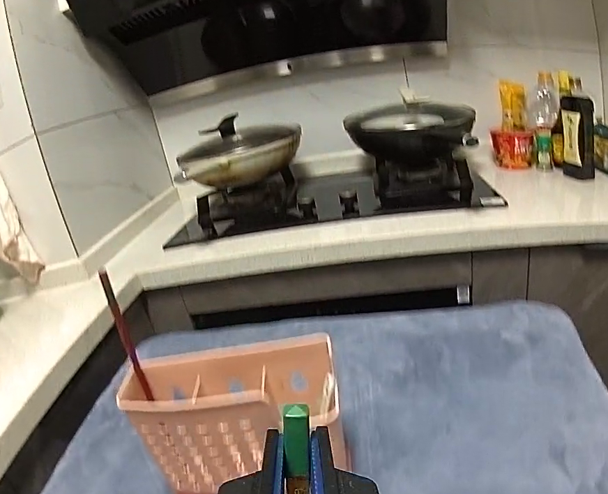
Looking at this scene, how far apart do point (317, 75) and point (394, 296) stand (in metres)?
0.753

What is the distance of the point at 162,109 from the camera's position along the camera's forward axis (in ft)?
4.363

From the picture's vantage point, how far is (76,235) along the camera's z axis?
0.893 meters

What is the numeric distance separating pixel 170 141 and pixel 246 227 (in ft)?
1.975

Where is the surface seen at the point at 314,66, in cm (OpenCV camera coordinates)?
(3.0, -53.2, 119.0)

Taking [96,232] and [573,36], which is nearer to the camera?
[96,232]

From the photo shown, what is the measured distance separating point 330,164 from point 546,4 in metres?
0.897

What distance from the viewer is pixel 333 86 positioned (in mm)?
1249

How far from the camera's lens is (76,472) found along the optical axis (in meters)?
0.440

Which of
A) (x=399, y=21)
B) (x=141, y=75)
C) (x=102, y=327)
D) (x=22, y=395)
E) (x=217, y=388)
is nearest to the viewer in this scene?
(x=217, y=388)

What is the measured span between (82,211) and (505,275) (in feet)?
3.071

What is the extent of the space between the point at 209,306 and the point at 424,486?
0.641m

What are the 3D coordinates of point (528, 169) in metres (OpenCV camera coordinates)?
(0.622, -0.245, 1.094)

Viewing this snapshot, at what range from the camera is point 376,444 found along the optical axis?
1.360ft

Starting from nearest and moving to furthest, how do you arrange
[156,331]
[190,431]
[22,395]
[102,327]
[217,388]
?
[190,431], [217,388], [22,395], [102,327], [156,331]

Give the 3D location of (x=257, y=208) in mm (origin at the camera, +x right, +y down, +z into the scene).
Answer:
(-114, -98, 1072)

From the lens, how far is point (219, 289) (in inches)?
34.53

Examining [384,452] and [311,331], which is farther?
[311,331]

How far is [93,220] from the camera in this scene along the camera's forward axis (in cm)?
96.7

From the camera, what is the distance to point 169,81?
1.207 metres

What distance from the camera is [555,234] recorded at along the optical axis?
73.3 cm

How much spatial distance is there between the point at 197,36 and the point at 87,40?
11.99 inches

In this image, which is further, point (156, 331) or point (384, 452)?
point (156, 331)
